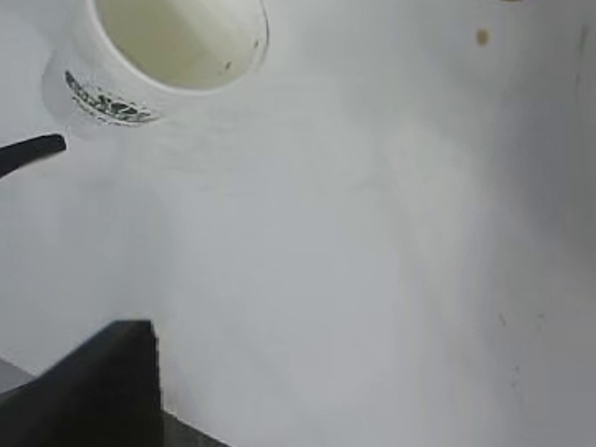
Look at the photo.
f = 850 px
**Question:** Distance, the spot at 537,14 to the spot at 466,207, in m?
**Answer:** 0.085

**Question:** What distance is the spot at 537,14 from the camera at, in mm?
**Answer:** 309

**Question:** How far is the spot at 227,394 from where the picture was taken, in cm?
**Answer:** 47.2

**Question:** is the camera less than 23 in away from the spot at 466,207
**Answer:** yes

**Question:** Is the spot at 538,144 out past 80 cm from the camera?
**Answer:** no

